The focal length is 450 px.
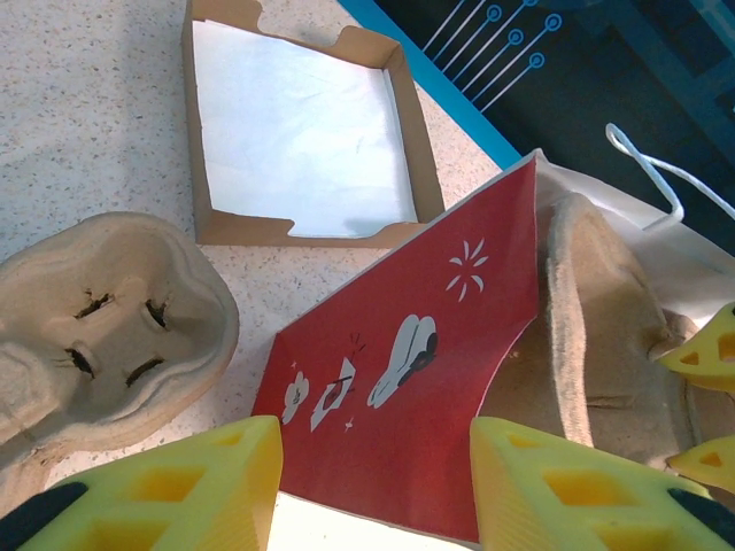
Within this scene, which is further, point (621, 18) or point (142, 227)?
point (621, 18)

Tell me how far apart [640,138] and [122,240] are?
21.71 inches

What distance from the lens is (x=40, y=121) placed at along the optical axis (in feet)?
1.045

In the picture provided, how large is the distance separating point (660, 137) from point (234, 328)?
0.523m

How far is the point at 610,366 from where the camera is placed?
0.166 metres

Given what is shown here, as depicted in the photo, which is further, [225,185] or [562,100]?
[562,100]

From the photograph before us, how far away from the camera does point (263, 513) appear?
0.271 feet

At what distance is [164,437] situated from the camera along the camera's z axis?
0.288 meters

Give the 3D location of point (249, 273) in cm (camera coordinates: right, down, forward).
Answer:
(-9.4, -0.1, 35.6)

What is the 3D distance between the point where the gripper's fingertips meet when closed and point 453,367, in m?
0.034

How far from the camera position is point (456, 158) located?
0.529 m

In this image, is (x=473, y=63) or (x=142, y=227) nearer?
(x=142, y=227)

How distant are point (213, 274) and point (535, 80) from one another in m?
0.474

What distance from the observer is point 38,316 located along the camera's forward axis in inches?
8.82

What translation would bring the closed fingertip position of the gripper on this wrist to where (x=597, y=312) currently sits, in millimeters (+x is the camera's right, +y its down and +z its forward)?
(85, -20, 73)

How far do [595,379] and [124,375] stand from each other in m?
0.231

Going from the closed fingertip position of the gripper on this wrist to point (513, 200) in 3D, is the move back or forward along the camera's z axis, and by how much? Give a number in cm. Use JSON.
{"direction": "forward", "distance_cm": 2.5}

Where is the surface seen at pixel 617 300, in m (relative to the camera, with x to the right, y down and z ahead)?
(0.092, 0.009, 0.164)

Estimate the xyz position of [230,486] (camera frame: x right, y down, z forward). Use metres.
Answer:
(-0.020, 0.031, 0.064)

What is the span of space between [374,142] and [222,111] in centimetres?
14.7

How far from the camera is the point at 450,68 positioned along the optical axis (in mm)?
581

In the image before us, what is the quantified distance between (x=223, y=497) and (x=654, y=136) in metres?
0.602

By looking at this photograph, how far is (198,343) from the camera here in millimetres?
249

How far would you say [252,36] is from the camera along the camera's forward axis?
1.334ft

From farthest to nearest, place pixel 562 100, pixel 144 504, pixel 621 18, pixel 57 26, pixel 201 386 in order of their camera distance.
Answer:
1. pixel 562 100
2. pixel 621 18
3. pixel 57 26
4. pixel 201 386
5. pixel 144 504

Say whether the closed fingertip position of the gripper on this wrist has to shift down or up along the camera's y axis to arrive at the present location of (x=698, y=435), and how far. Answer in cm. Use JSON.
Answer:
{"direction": "down", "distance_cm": 2.1}

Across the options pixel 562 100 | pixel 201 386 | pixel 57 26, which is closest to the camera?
pixel 201 386
